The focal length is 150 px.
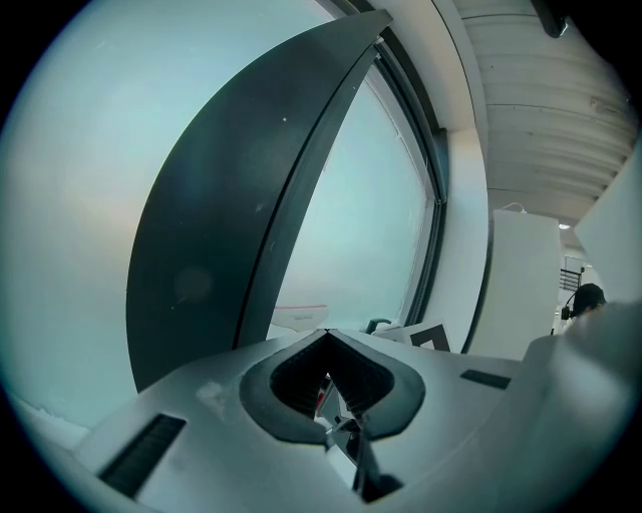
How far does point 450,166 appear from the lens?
772mm

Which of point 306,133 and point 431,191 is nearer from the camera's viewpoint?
point 306,133

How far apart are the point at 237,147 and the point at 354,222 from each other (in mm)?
305

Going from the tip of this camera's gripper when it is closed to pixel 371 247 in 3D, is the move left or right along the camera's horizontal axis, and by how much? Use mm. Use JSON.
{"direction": "right", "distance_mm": 128}

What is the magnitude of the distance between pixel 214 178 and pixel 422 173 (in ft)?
2.759

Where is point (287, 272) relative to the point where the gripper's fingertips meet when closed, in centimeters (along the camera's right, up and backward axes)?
(-7.2, 2.6, -14.4)

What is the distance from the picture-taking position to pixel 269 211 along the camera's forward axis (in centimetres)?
10.6

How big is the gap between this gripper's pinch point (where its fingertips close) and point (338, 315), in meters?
0.284

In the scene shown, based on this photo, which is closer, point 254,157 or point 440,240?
point 254,157

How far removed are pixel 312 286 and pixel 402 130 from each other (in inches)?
25.29

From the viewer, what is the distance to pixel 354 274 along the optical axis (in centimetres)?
39.1

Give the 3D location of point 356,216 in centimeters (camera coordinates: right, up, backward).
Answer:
(7.7, 9.5, -35.7)

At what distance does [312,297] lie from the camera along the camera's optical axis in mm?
304

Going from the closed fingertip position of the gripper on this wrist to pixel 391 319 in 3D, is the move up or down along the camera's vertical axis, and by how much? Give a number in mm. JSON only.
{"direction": "down", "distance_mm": 252}

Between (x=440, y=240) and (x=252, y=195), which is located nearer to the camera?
(x=252, y=195)

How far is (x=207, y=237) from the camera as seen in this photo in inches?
3.16

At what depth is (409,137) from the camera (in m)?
0.454

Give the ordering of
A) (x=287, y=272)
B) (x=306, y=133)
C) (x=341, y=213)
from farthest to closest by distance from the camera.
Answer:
(x=341, y=213) → (x=287, y=272) → (x=306, y=133)

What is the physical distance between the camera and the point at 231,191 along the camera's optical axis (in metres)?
0.086

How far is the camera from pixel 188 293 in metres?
0.076

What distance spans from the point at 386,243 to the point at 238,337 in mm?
491

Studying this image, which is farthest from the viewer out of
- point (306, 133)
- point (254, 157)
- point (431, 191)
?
point (431, 191)

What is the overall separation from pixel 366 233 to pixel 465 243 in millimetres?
698

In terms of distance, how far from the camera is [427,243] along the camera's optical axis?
2.383ft

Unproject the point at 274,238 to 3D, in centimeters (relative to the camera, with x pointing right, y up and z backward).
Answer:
(-3.9, 1.3, -11.5)

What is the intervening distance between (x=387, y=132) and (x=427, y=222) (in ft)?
1.807

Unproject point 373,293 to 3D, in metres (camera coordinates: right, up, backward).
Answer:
(0.163, -0.124, -0.484)
